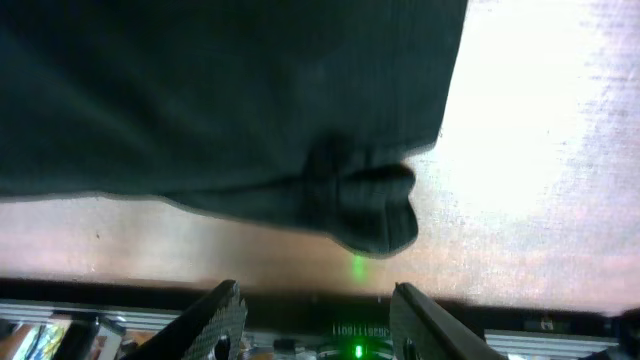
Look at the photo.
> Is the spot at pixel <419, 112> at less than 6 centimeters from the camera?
no
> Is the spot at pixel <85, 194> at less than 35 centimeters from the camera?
yes
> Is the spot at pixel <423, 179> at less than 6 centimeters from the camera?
no
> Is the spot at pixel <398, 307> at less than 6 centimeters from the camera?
no
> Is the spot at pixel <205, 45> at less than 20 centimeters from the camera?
yes
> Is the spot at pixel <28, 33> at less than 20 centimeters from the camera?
yes
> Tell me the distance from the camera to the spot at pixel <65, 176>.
~15.5 centimeters
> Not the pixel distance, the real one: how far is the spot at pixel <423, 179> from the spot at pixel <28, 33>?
~15.7 centimeters
